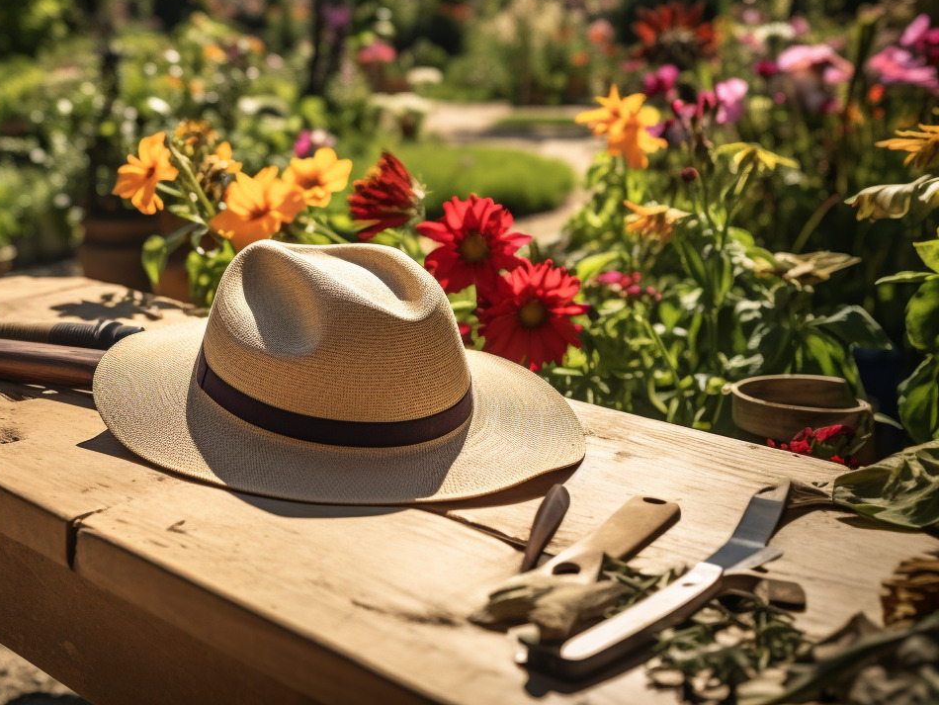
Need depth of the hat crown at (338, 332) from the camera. 0.816 metres.
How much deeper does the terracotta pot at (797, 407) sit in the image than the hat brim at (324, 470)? 0.198 metres.
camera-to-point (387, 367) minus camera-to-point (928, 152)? -0.151 metres.
